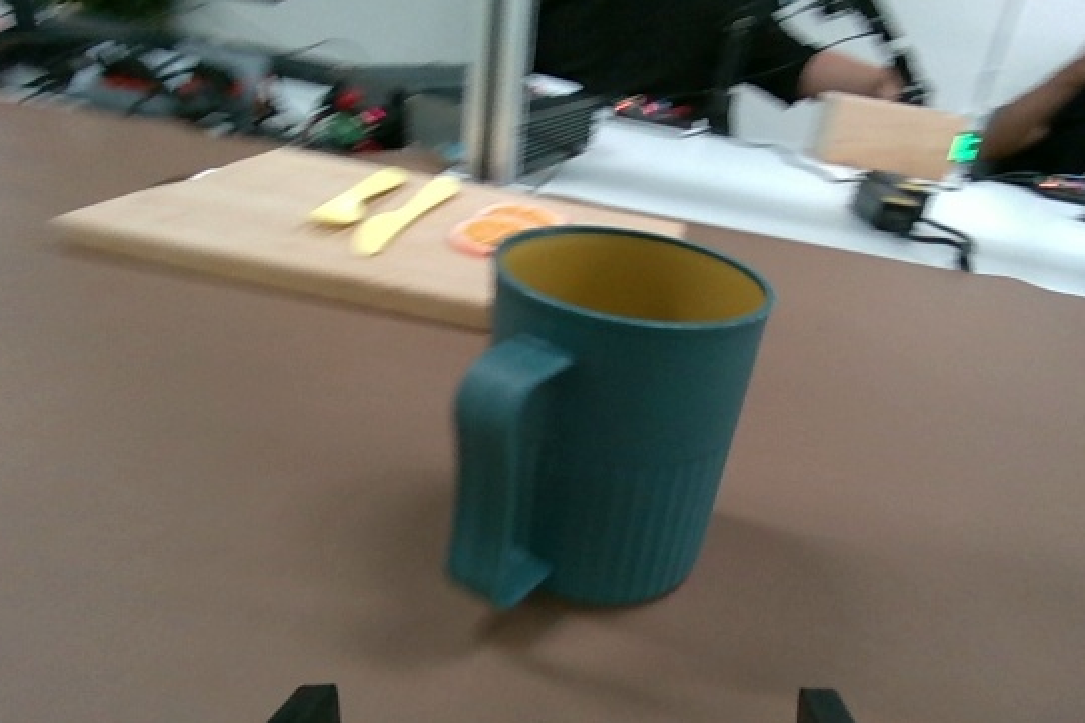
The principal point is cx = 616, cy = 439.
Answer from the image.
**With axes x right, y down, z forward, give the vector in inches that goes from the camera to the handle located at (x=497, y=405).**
(-1.1, -0.3, 7.3)

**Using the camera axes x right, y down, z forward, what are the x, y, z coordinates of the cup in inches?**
(-0.2, -0.3, 8.0)

